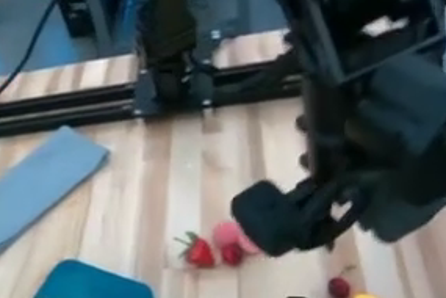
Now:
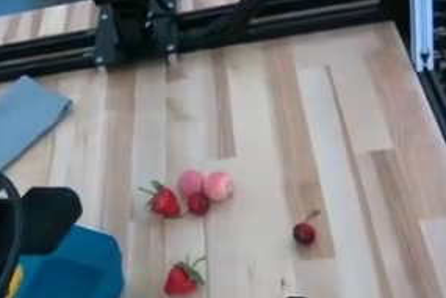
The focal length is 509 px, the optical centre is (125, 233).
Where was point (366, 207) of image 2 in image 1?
[403, 264]
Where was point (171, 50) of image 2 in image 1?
[207, 105]
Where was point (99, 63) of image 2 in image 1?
[137, 115]
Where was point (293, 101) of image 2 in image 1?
hidden
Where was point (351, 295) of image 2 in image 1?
out of view
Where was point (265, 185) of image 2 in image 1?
hidden
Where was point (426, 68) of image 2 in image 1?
out of view
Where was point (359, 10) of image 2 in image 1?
hidden
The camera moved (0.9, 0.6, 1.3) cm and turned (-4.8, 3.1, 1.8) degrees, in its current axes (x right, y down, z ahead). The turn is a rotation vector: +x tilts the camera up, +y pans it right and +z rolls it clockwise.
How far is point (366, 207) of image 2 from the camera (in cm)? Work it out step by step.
Match in image 1: (403, 264)
Lens distortion: small
Corrected for the turn = (403, 264) rotated by (4.8, -3.1, -1.8) degrees = (368, 213)
Disparity in y = 213 - 207 = 6 px, too small to triangulate
Depth by eye ~ 54.3 cm
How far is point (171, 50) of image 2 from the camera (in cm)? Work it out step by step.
Match in image 1: (207, 105)
Lens distortion: small
Corrected for the turn = (207, 105) rotated by (4.8, -3.1, -1.8) degrees = (176, 58)
Disparity in y = 58 - 50 = 8 px, too small to triangulate
Depth by eye ~ 73.8 cm
